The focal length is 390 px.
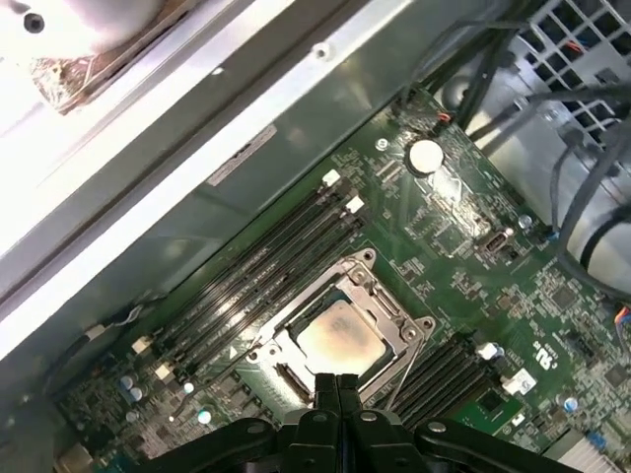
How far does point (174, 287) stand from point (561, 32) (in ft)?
0.86

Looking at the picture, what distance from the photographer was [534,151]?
0.26 m

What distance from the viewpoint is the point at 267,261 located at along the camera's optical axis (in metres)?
0.24

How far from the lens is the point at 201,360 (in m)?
0.24

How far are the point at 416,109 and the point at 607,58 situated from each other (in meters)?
0.10

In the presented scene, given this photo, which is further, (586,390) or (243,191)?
(586,390)

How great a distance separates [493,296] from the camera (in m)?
0.24

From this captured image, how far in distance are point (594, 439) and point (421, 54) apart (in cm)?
24.8

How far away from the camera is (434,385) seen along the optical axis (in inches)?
9.30

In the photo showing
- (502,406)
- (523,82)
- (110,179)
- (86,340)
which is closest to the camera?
(110,179)

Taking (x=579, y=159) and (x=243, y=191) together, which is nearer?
(x=243, y=191)

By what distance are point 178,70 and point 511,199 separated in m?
0.23

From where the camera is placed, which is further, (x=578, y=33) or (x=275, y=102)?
(x=578, y=33)

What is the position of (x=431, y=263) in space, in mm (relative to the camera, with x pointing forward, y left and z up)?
(241, -73, -14)

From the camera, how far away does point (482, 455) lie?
9.6 centimetres

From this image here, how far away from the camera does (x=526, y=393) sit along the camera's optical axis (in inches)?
9.43

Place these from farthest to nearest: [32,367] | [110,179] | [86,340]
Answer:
[86,340] → [32,367] → [110,179]

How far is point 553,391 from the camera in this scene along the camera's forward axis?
23.9 centimetres

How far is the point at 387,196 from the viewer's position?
0.793 feet

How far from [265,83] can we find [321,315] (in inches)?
6.38

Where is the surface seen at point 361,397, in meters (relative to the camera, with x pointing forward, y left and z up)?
(0.238, -0.029, -0.096)

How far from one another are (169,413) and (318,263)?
0.431 ft

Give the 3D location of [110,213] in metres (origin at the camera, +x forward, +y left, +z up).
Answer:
(0.093, 0.048, 0.007)
